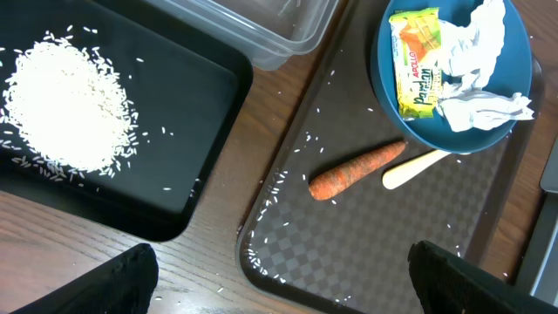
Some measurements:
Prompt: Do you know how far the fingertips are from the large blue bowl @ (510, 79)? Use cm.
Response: 38.6 centimeters.

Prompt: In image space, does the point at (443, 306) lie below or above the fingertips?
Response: Below.

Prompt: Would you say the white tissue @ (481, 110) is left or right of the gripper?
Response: Right.

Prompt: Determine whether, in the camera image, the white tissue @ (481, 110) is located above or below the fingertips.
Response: Above.

